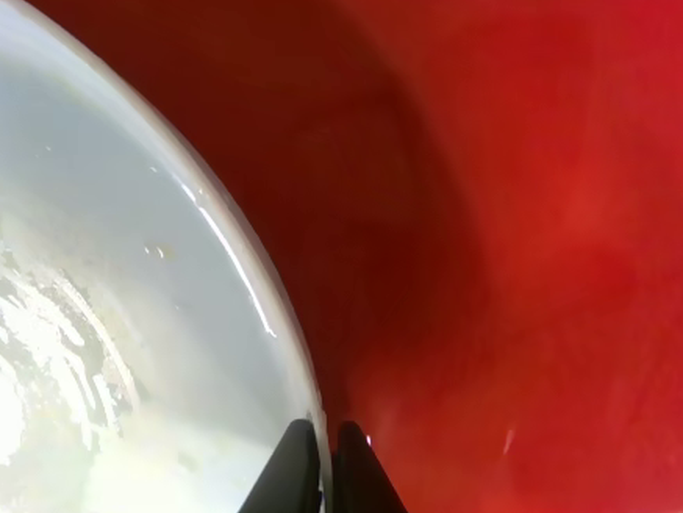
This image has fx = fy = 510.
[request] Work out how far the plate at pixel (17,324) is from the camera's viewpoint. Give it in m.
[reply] The plate at pixel (17,324) sits about 0.116 meters away.
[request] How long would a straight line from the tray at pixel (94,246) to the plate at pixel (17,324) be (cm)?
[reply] That's roughly 3.2 centimeters.
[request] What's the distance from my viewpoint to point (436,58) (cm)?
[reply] I'd say 8.2 centimeters.
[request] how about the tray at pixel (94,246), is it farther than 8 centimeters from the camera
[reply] Yes.
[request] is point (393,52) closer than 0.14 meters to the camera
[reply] Yes.
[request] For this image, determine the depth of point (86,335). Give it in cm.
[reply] I'd estimate 11.3 centimeters.
